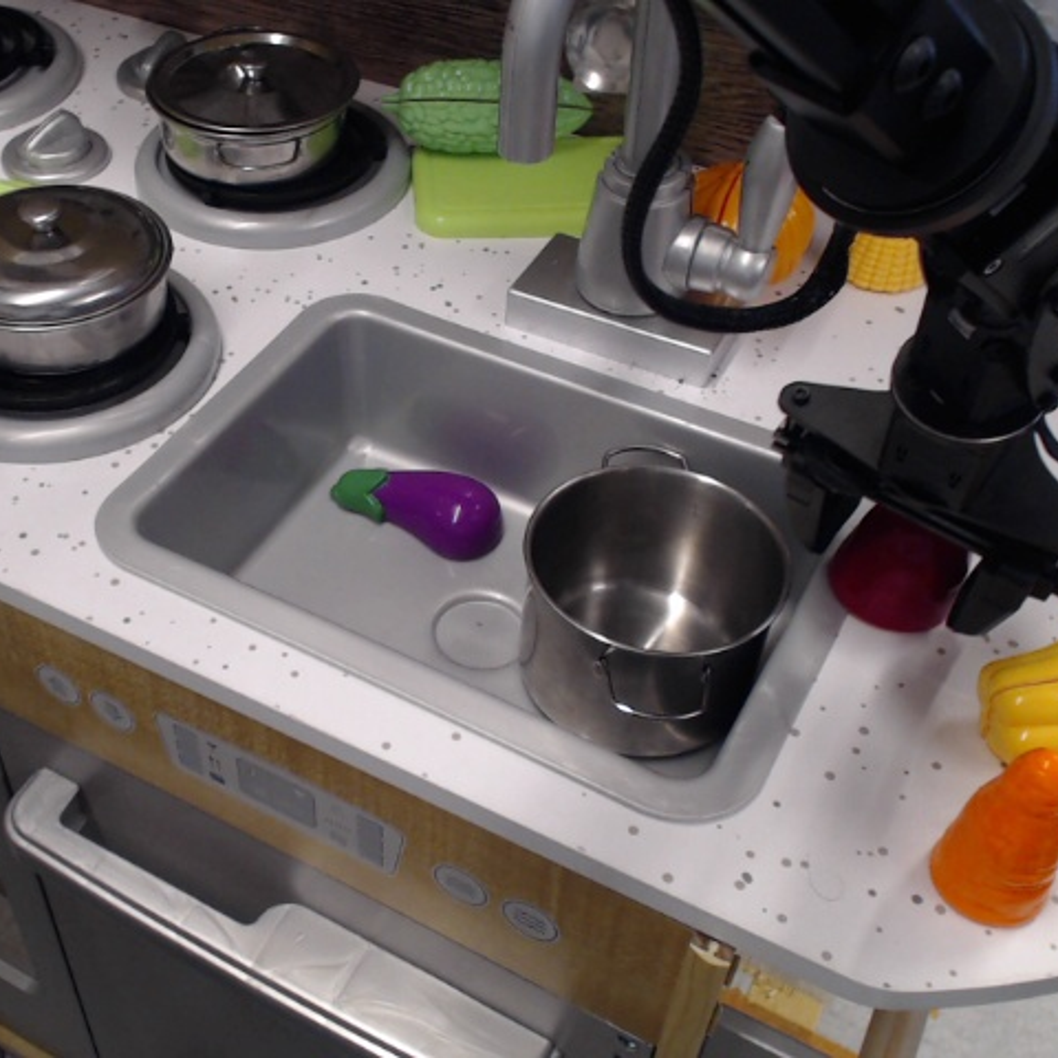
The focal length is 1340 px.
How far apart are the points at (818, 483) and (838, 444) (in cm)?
1.8
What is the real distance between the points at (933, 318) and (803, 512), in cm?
11.0
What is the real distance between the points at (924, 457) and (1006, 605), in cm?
6.1
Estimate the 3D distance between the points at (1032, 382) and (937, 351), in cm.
2.8
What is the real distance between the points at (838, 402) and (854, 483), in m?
0.03
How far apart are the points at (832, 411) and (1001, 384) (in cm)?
7.9
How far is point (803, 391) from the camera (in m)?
0.42
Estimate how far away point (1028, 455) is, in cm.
40.1
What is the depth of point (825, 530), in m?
0.46
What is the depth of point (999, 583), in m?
0.41
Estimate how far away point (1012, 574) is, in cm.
40.0
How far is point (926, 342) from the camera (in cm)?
35.7
